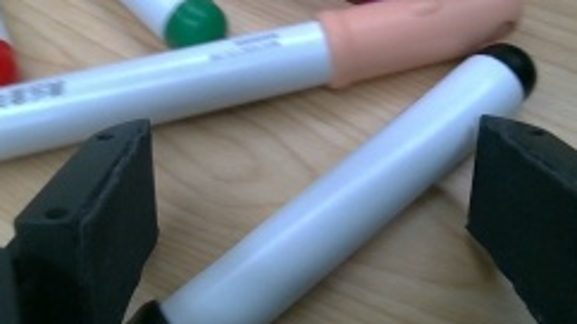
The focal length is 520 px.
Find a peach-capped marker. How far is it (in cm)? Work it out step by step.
Location: (370, 39)
Edges: (208, 44), (221, 105)
Span in the image = √((221 − 208)² + (105 − 44)²) = 62 px
Actual span ≈ 1.3 cm
Depth = focal length × actual span / span in the image = 520 × 1.3 / 62 = 10.9 cm
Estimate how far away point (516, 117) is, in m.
0.117
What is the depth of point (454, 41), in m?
0.115
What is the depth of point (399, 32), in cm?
11.2
